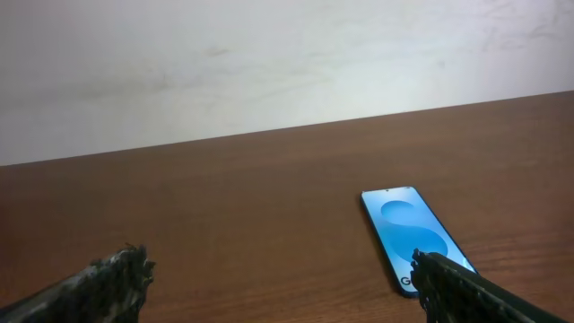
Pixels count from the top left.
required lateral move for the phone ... right
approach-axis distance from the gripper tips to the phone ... 8 in
